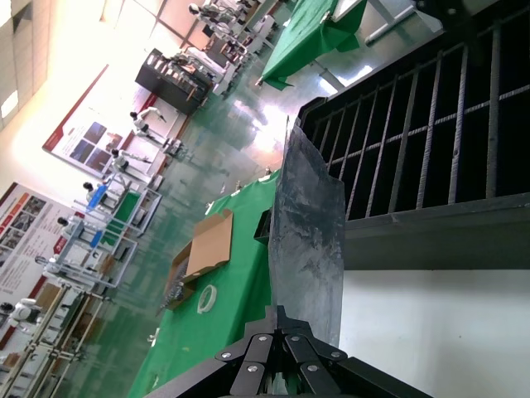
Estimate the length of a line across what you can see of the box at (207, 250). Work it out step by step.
True size ≈ 43.8 cm
Opposite edges: (169, 309), (232, 212)
Apparent size = √((232 - 169)² + (309 - 212)²) = 116 px
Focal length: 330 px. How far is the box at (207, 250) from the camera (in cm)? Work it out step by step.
Depth = focal length · true size / apparent size = 330 · 43.8 / 116 = 124.6 cm
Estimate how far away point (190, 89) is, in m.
7.481
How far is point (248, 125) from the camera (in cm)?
447.4
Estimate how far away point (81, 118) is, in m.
7.190
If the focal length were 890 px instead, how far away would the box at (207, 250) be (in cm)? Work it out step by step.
Depth = focal length · true size / apparent size = 890 · 43.8 / 116 = 336.1 cm
